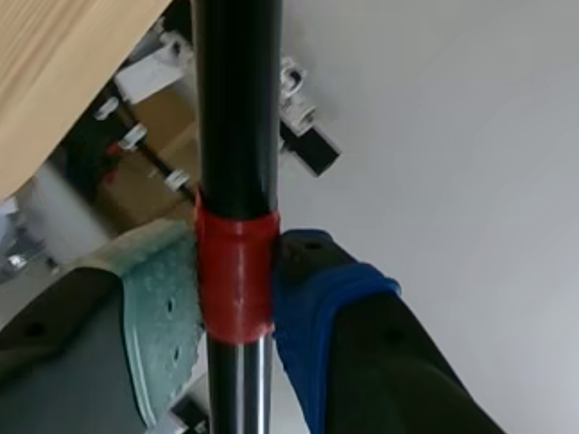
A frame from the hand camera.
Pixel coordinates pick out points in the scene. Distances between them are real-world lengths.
the point at (x=178, y=244) to the point at (x=542, y=402) dist = 2.07 metres
larger camera distance the point at (x=578, y=221) or the point at (x=174, y=103) = the point at (x=174, y=103)
the point at (x=542, y=402) camera depth = 1.98 metres
lens-to-point at (x=418, y=165) distance = 1.76 metres
